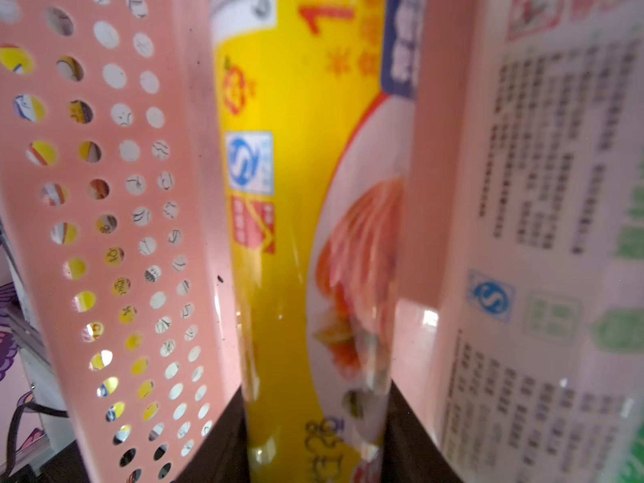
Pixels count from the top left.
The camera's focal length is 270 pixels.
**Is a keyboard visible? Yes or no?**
no

